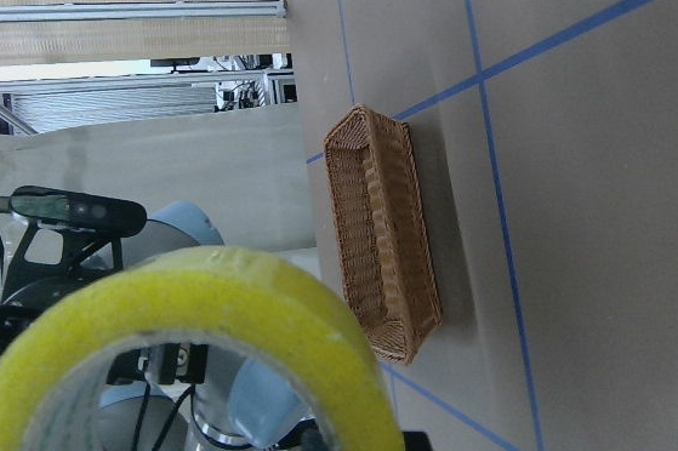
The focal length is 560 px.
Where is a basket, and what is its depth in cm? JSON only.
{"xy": [380, 263], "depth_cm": 88.0}
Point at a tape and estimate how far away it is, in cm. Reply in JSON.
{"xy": [241, 300], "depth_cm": 11.1}
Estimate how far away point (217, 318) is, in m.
0.11
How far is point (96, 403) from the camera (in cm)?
13.9
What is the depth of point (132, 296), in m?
0.11
